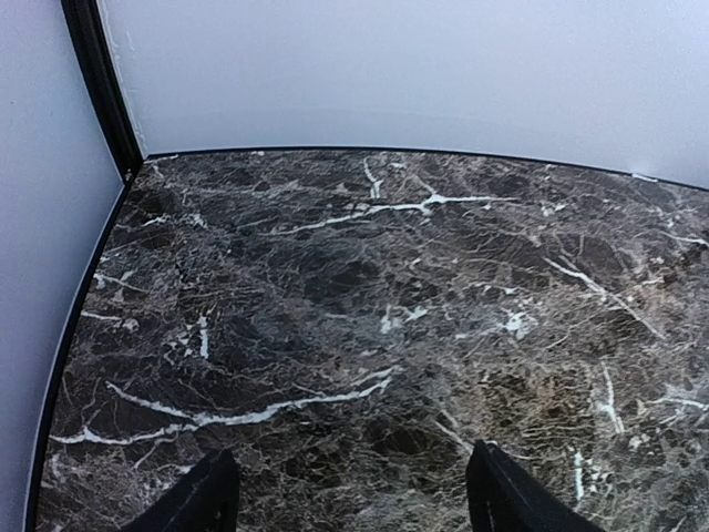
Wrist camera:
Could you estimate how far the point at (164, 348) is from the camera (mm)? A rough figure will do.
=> 282
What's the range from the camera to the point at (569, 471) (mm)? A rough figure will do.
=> 229
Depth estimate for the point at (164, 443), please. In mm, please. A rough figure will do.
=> 235
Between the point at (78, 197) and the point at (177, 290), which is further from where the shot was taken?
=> point at (78, 197)
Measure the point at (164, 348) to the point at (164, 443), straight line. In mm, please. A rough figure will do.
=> 79
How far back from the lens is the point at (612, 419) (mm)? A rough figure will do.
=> 252
